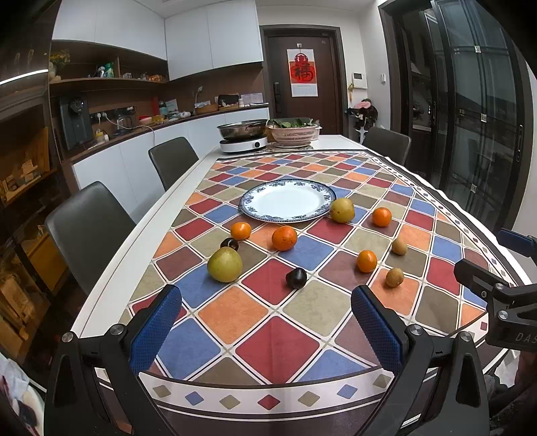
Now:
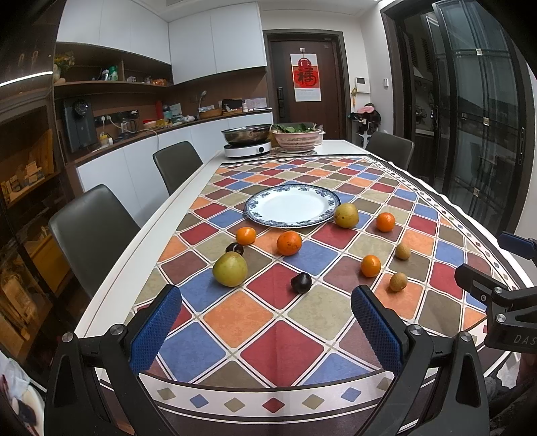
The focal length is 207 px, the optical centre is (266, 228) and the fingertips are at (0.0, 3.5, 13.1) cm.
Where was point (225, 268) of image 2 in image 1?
[219, 263]
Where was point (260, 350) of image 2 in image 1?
[255, 346]
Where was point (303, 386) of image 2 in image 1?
[298, 382]
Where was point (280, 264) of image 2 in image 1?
[275, 259]
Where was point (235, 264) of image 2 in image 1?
[230, 260]
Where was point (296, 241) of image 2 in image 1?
[291, 236]
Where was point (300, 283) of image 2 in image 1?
[295, 278]
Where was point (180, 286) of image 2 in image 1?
[175, 282]
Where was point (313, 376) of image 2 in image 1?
[309, 373]
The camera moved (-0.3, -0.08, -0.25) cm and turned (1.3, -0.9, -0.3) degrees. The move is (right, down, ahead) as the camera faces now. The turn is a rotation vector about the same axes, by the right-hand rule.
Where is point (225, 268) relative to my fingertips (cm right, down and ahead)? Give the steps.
In image 1: (219, 263)
Lens distortion: small
With the camera's turn undone = (219, 263) rotated by (-1.3, 0.9, 0.3) degrees = (222, 267)
Parallax in x = 222 - 225 = -3 px, too small to triangulate
Depth: about 26.3 cm
Right of the camera: about -5.4 cm
Down from the camera: about 5.3 cm
From the fingertips = (right, down, depth) - fingertips = (-5.4, 5.3, 26.3) - (0.0, 3.5, 13.1) = (-5.4, 1.8, 13.2) cm
Between the fingers? no
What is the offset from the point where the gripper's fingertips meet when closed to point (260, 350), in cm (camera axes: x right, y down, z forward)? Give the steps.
In image 1: (255, 346)
Lens distortion: too large to triangulate
Depth: about 19.9 cm
Right of the camera: about -0.7 cm
Down from the camera: about 13.5 cm
From the fingertips = (right, down, depth) - fingertips = (-0.7, 13.5, 19.9) - (0.0, 3.5, 13.1) = (-0.7, 10.0, 6.8) cm
Between the fingers? no
